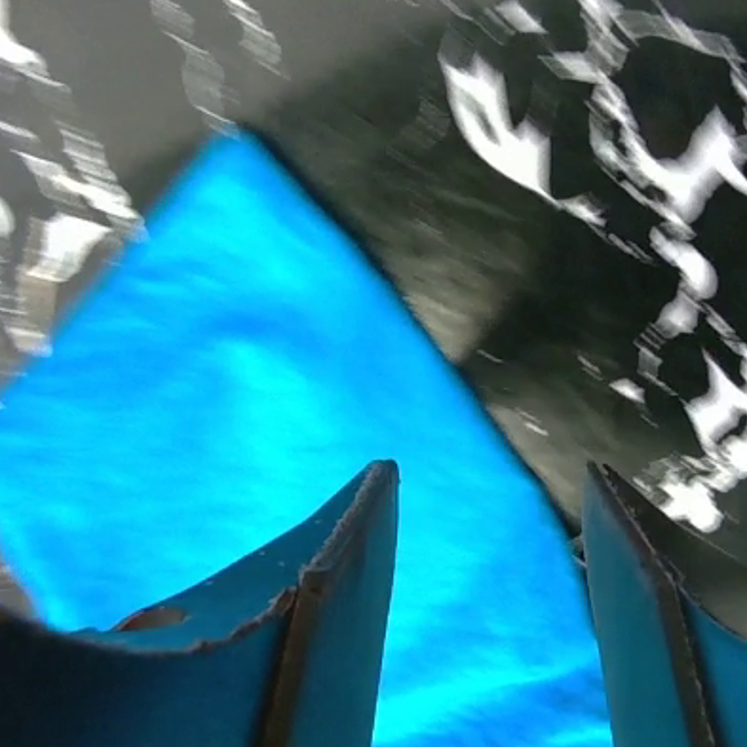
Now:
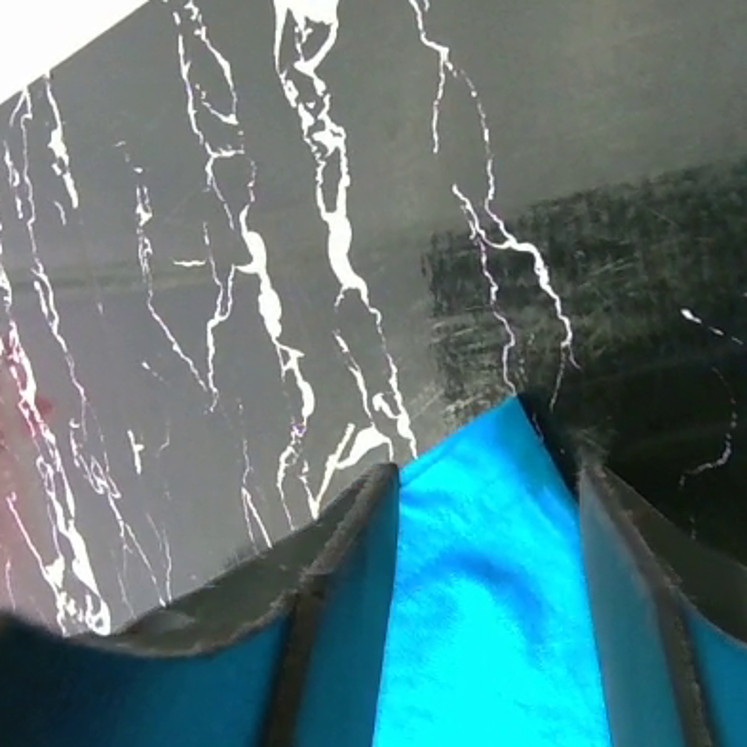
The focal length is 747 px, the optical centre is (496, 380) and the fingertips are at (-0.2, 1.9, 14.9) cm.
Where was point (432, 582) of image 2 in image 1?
[193, 355]
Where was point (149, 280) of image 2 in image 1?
out of view
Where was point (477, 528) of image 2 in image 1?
[232, 286]
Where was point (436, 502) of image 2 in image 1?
[181, 271]
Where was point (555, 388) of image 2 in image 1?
[275, 106]
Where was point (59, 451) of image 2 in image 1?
out of view
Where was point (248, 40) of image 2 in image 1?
out of view
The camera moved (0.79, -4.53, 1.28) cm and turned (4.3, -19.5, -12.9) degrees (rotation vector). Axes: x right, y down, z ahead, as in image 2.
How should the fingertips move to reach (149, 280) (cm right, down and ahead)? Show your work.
In image 1: out of view, so can't triangulate
Estimated depth: about 23.4 cm
Right of the camera = (x - centre x) * depth / focal length = (149 - 496) * 23.4 / 747 = -10.9 cm
Down from the camera = (y - centre y) * depth / focal length = (280 - 380) * 23.4 / 747 = -3.1 cm
From the fingertips = (right, down, depth) - fingertips = (-10.9, -3.1, 23.4) - (-0.2, 1.9, 14.9) = (-10.7, -5.0, 8.5) cm
Is that point where the fingertips would close? no
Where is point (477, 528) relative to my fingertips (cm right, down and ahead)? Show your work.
In image 1: (232, 286)
Lens distortion: small
With the camera's turn undone = (232, 286) rotated by (-4.3, 19.5, 12.9) degrees = (515, 321)
Disparity in y = 321 - 528 = -207 px
Pixels from centre = 321 - 380 = -59 px
Depth = (focal length * move down - pixels from centre * move ahead) / disparity = (747 * (-4.53) - (-59) * 1.28) / (-207) = (-3383.91 - (-75.52)) / (-207) = -3308.39 / (-207) = 16.0 cm
Right of the camera = (x - centre x) * depth / focal length = (477 - 496) * 16.0 / 747 = -0.4 cm
Down from the camera = (y - centre y) * depth / focal length = (528 - 380) * 16.0 / 747 = 3.2 cm
From the fingertips = (right, down, depth) - fingertips = (-0.4, 3.2, 16.0) - (-0.2, 1.9, 14.9) = (-0.2, 1.3, 1.1) cm
Is that point where the fingertips would close? maybe
